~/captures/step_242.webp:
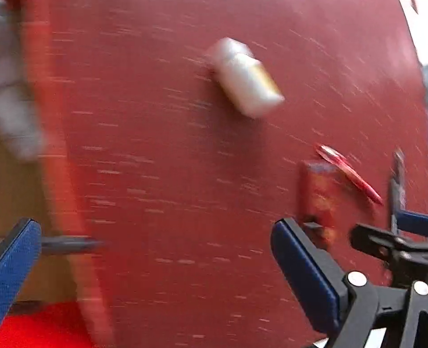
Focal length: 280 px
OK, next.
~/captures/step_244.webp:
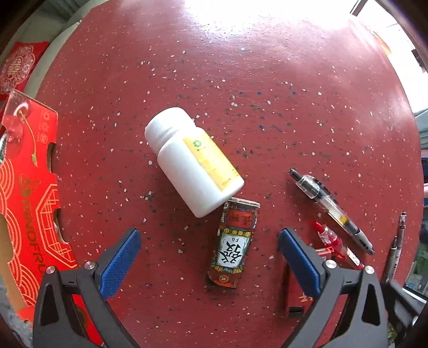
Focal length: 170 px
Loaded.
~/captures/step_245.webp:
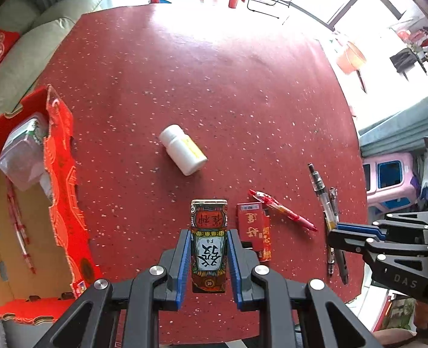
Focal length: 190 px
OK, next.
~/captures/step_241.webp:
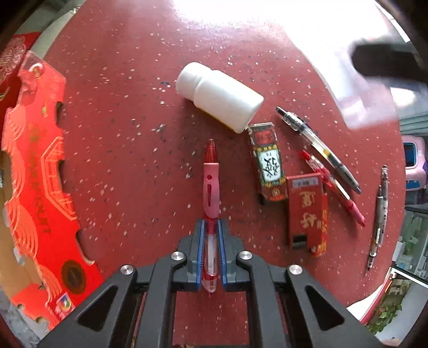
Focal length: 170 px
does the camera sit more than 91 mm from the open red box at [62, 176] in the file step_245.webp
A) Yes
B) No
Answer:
A
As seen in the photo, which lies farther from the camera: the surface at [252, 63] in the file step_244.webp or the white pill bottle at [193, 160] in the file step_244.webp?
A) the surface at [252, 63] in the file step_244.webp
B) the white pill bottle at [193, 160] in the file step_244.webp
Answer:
A
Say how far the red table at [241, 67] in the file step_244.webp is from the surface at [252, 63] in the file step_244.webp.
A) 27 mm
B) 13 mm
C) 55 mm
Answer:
B
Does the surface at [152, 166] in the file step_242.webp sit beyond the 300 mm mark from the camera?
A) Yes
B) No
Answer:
B
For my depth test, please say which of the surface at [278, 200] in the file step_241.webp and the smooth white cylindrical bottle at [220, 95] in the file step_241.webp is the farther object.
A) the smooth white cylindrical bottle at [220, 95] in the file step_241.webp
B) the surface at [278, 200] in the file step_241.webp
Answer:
B
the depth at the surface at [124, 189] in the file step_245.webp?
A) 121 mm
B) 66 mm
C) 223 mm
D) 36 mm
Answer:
C
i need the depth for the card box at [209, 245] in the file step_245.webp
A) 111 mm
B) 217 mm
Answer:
A
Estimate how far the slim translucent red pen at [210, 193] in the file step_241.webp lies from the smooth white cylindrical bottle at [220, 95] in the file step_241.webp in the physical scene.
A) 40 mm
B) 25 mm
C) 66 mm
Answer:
C
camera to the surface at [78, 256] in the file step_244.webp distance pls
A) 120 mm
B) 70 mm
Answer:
A
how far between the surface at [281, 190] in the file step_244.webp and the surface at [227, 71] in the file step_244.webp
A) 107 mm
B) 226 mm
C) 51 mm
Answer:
A
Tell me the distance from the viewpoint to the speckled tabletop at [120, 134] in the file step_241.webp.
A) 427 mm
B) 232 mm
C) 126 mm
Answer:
C
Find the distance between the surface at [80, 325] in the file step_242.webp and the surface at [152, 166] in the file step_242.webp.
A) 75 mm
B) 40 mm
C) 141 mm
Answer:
C
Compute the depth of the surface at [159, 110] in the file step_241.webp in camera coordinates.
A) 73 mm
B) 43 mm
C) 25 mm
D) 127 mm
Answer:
D
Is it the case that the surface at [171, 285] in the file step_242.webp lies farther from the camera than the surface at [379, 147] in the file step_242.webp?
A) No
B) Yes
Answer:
A
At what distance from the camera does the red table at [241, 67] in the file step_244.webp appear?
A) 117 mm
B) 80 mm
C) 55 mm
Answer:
A
